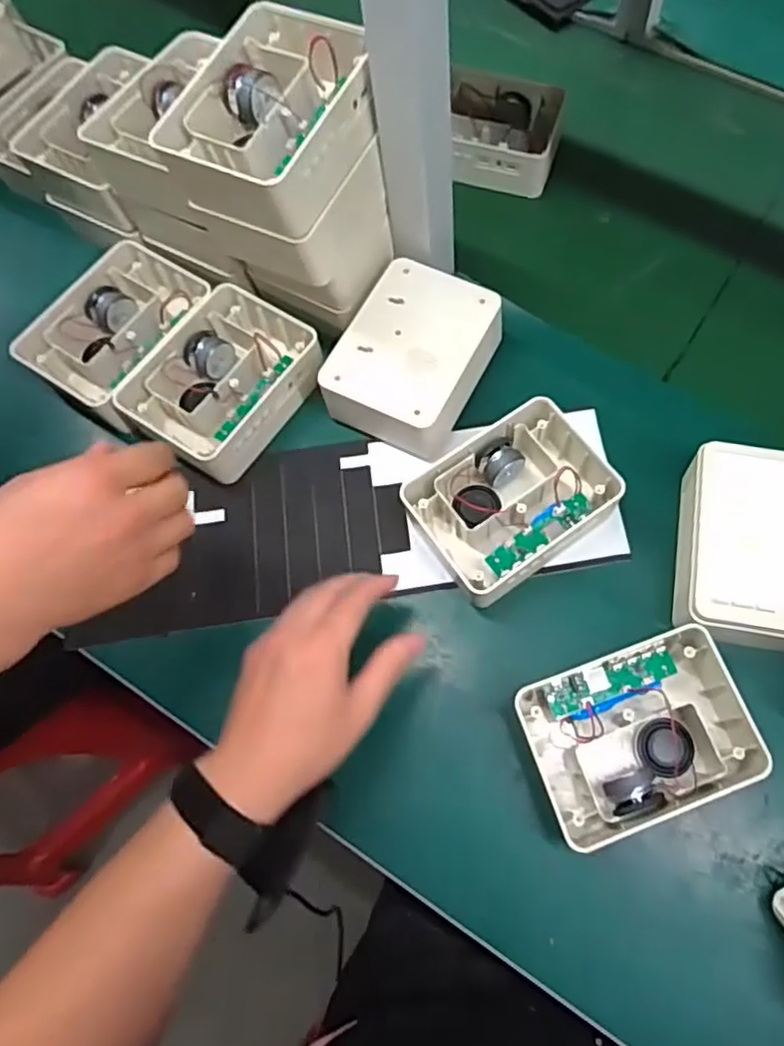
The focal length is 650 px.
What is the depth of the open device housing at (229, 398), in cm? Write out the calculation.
Edge pixels: (291, 315), (175, 453)
True span ≈ 15.2 cm
Span in the image = √((291 − 175)² + (453 − 315)²) = 180 px
Depth = focal length × true span ÷ span in the image = 650 × 15.2 ÷ 180 = 54.9 cm
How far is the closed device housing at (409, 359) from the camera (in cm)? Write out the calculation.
Edge pixels: (456, 276), (371, 436)
True span ≈ 15.2 cm
Span in the image = √((456 − 371)² + (436 − 276)²) = 181 px
Depth = focal length × true span ÷ span in the image = 650 × 15.2 ÷ 181 = 54.6 cm
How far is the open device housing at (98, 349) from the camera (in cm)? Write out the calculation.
Edge pixels: (147, 249), (65, 395)
True span ≈ 14.6 cm
Span in the image = √((147 − 65)² + (395 − 249)²) = 167 px
Depth = focal length × true span ÷ span in the image = 650 × 14.6 ÷ 167 = 56.8 cm
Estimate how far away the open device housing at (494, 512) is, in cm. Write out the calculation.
Edge pixels: (434, 553), (589, 444)
True span ≈ 14.8 cm
Span in the image = √((589 − 434)² + (553 − 444)²) = 189 px
Depth = focal length × true span ÷ span in the image = 650 × 14.8 ÷ 189 = 50.9 cm
